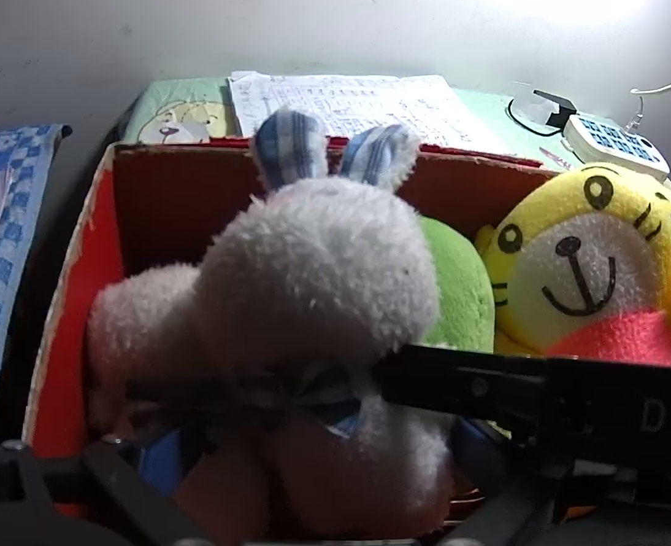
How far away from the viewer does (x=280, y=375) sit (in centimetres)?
11.9

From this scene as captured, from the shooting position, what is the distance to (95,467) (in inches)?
2.97

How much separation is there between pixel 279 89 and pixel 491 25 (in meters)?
0.31

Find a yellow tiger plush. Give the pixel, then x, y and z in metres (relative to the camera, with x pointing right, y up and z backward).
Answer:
[593,266], at (0.116, 0.004, -0.182)

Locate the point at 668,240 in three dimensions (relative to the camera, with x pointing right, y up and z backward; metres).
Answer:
(0.153, 0.018, -0.170)

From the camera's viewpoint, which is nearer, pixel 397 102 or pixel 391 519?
pixel 391 519

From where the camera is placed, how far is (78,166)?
58.3cm

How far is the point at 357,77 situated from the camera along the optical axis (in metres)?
0.55

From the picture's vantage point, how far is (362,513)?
11.7 cm

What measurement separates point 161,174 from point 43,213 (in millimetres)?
569

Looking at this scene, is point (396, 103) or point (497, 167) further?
point (396, 103)

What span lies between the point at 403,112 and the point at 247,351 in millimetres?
447

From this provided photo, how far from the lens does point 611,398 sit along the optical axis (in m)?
0.07

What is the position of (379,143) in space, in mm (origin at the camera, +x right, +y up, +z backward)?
(17, 50, -171)

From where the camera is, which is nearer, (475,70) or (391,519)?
(391,519)

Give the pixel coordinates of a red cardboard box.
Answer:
(170, 187)

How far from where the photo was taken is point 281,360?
4.60 inches

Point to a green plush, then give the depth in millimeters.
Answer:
[458, 291], 183 millimeters

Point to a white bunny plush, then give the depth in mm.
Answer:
(317, 279), 110 mm

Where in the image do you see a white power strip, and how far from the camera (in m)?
(617, 144), 0.535 m

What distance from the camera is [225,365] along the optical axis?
122mm
